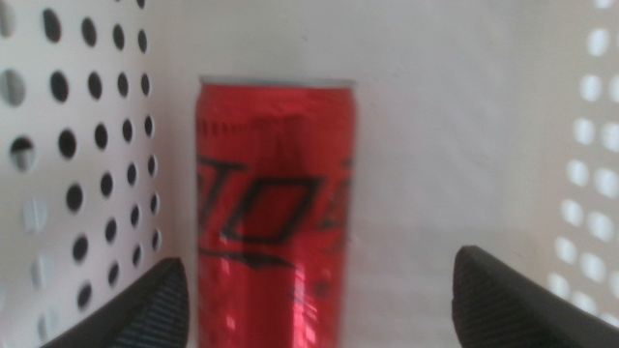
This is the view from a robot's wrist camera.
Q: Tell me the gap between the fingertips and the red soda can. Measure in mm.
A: around 39 mm
